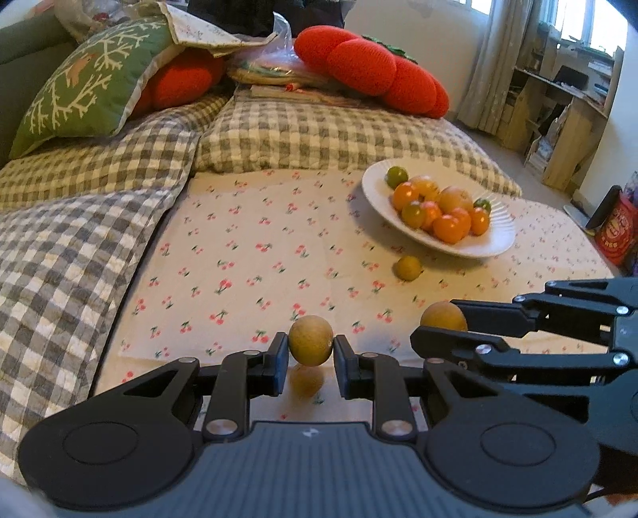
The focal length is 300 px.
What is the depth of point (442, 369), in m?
0.086
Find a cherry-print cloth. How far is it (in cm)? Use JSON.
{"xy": [247, 247], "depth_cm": 31.9}
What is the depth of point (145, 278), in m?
0.277
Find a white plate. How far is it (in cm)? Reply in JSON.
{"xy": [495, 243], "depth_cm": 30.9}
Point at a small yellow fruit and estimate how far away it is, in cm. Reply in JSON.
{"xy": [408, 268], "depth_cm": 29.2}
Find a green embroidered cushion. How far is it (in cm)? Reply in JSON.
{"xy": [88, 92], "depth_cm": 29.8}
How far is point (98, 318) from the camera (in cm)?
20.9
